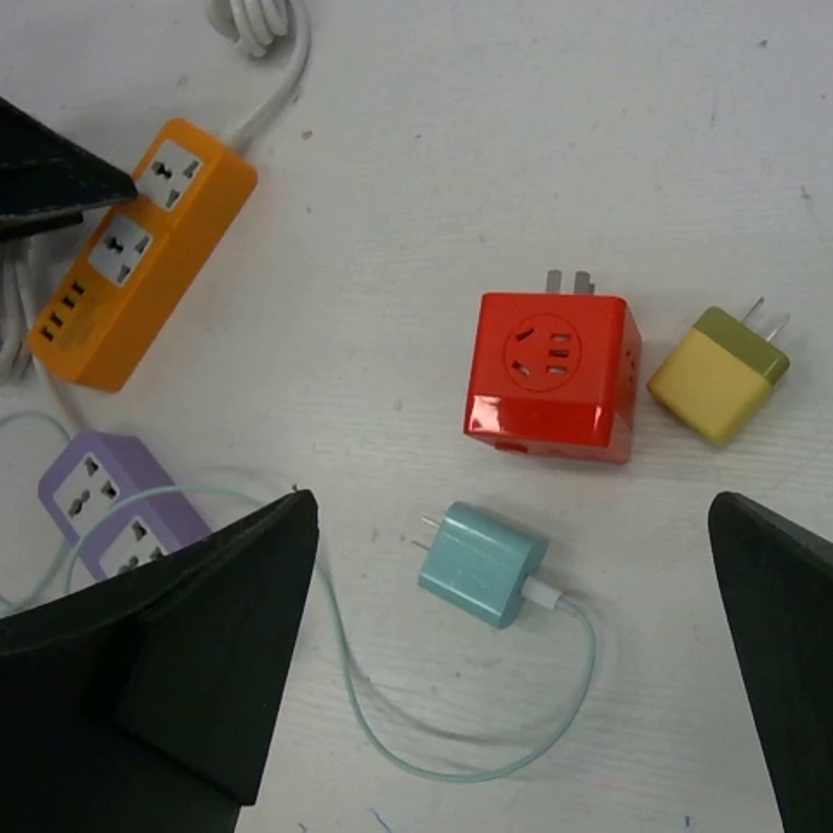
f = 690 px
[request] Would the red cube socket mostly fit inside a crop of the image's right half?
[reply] yes
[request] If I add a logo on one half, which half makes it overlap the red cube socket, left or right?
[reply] right
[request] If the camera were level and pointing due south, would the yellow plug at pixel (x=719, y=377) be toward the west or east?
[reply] west
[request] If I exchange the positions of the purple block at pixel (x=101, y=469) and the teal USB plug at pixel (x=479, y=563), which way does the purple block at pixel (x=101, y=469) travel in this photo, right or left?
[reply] right
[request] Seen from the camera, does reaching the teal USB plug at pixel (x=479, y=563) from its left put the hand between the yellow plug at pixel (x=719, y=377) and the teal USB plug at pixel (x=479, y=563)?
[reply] no
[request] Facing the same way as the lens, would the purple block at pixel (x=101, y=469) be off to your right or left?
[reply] left
